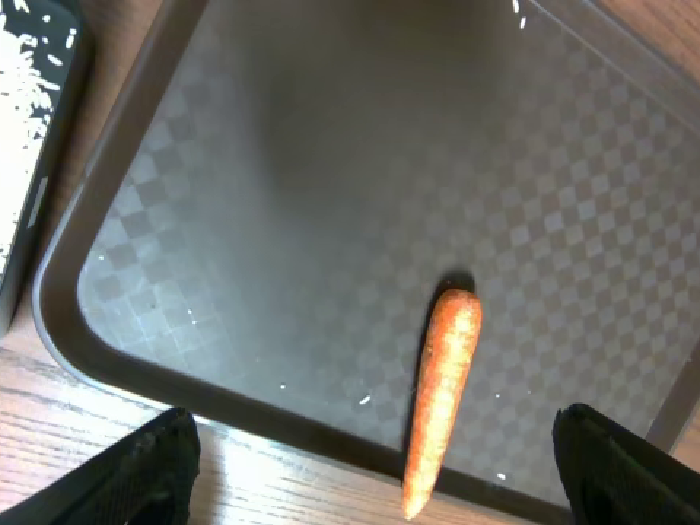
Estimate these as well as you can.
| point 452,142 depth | 26.6cm |
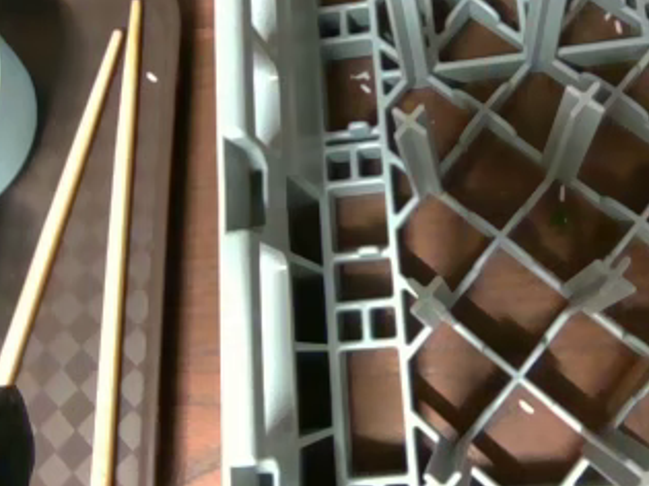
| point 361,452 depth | 27.7cm |
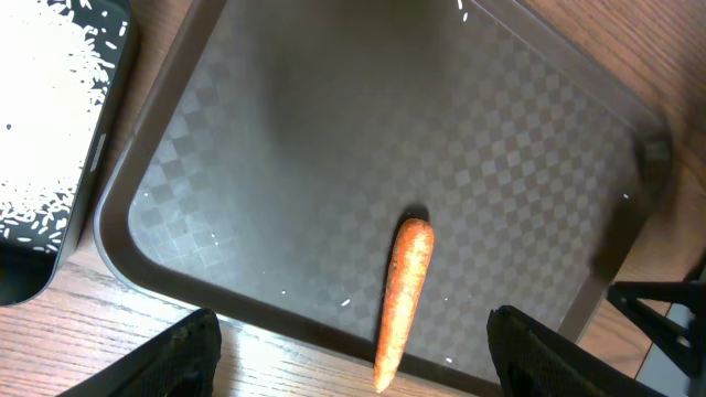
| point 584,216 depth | 33.1cm |
